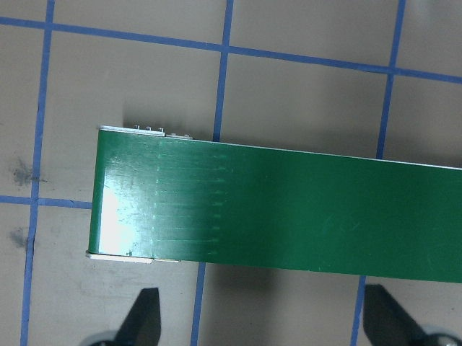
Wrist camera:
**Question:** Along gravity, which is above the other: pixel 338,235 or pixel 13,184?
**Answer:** Pixel 338,235.

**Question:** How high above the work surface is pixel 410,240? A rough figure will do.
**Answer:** Roughly 7 centimeters.

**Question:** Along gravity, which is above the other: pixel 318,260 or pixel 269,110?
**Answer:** Pixel 318,260.

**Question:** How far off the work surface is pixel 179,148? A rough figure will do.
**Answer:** Roughly 7 centimeters.

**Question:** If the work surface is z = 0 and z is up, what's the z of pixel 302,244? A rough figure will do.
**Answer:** Roughly 7 centimeters.

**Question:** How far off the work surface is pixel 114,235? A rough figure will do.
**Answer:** Roughly 7 centimeters.

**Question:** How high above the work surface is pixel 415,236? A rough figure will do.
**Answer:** Roughly 7 centimeters.

